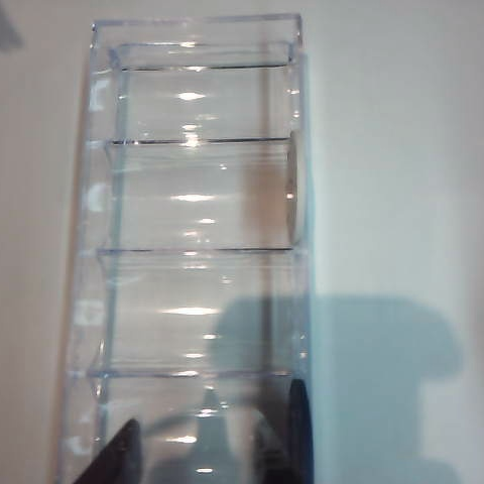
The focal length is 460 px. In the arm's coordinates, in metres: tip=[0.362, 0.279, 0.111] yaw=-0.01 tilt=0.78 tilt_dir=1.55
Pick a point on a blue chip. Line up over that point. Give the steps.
Blue chip: pixel (297, 435)
Where the gripper would land: (215, 390)
Offset right in the picture ~ 0.026 m
Offset up in the picture ~ -0.011 m
Picture right, in the arm's axes = (cos(yaw), sin(yaw)) = (cos(-0.01), sin(-0.01)) = (1.000, -0.010)
Picture up, in the arm's axes = (-sin(yaw), cos(yaw)) = (0.010, 1.000)
Move = offset right * picture right + offset up * picture up = 0.026 * (1.000, -0.010) + (-0.011) * (0.010, 1.000) = (0.026, -0.011) m
Target = tip + move = (0.362, 0.279) + (0.026, -0.011) = (0.388, 0.268) m
Distance to move = sqrt(0.026**2 + (-0.011)**2) = 0.028 m
Lined up already (within 0.02 m)? 0.028 >= 0.02, so no
